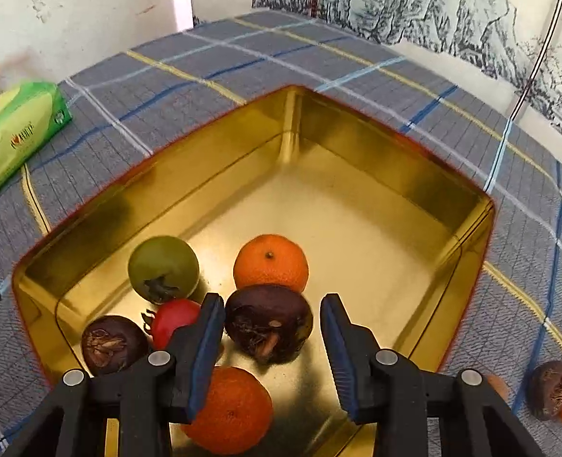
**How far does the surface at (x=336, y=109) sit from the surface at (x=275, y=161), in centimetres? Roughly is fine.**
About 6 cm, straight-line.

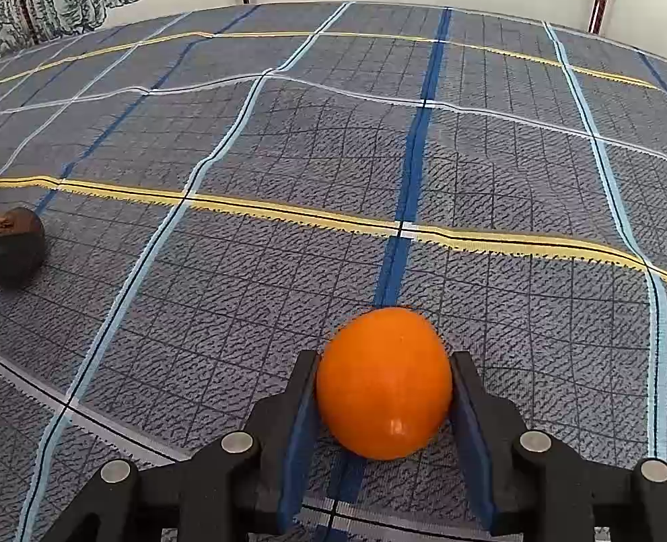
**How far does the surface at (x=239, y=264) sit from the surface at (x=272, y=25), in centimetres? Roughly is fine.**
About 29 cm, straight-line.

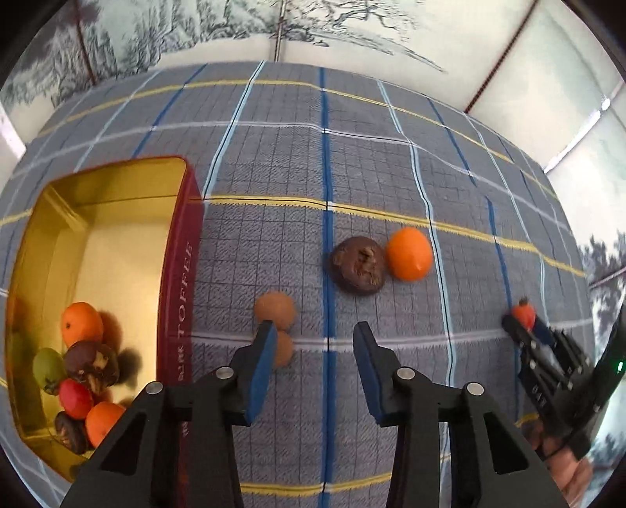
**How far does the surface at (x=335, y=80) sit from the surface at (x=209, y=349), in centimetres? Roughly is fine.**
About 40 cm, straight-line.

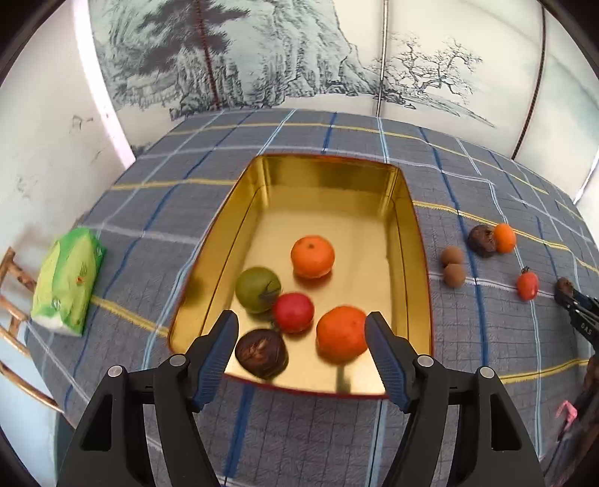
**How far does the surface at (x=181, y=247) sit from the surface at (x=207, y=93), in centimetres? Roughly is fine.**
About 60 cm, straight-line.

